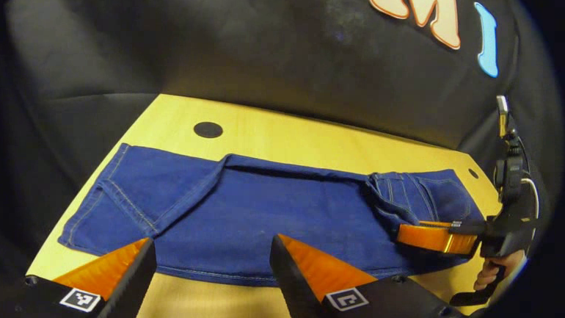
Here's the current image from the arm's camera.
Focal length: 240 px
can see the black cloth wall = Y
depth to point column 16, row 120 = 267 millimeters
